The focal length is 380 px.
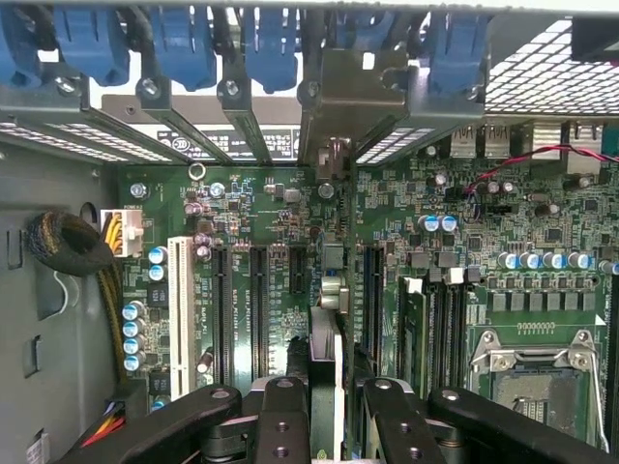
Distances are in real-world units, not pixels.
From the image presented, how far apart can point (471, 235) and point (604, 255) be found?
78 millimetres

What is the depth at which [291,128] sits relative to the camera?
206 mm

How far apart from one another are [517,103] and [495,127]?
3.4 centimetres

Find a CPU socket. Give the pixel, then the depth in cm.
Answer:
(533, 377), 21.5 cm

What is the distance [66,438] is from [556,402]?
0.256 metres

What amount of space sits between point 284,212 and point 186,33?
131mm

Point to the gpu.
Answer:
(324, 362)

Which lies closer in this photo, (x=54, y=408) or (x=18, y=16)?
(x=18, y=16)

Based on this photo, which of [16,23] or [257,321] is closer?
[16,23]

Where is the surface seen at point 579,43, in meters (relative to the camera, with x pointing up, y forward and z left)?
(0.041, 0.080, -0.058)

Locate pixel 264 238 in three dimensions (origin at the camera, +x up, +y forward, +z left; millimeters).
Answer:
(-1, 207, 24)

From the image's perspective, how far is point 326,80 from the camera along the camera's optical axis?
95mm

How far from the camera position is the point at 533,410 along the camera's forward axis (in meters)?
0.217

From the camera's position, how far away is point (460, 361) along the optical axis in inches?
8.39

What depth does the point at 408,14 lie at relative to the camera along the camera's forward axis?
85 millimetres

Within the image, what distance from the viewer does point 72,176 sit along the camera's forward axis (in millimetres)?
171

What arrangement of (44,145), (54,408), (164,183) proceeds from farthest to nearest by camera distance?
(164,183), (54,408), (44,145)

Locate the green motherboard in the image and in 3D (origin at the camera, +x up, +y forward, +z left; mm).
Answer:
[242, 203], at (18, 205, 36)

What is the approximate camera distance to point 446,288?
20.8cm

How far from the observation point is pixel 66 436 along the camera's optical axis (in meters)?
0.167
